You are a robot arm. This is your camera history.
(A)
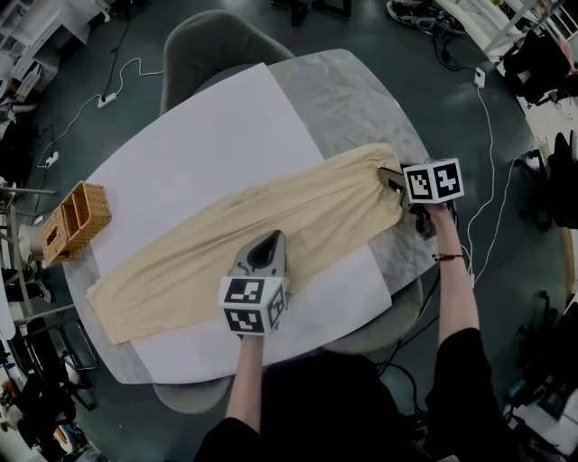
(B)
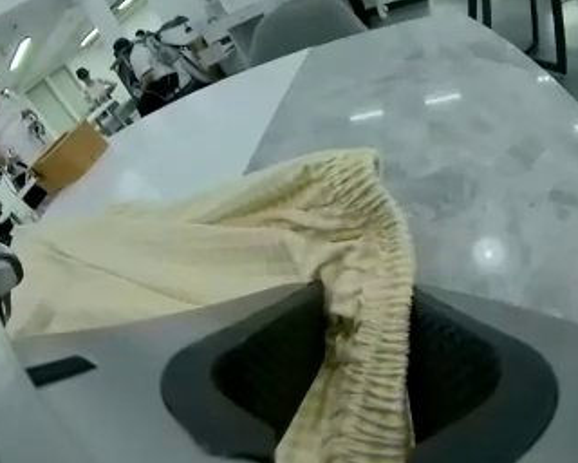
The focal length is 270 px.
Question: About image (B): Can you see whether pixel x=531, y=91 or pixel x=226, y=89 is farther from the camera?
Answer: pixel x=226, y=89

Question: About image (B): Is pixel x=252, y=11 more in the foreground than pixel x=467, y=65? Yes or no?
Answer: No

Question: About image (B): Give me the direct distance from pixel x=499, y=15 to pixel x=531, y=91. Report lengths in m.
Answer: 2.606

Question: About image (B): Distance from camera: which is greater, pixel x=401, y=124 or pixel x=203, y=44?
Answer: pixel x=203, y=44

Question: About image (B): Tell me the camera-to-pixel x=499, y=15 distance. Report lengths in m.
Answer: 1.345

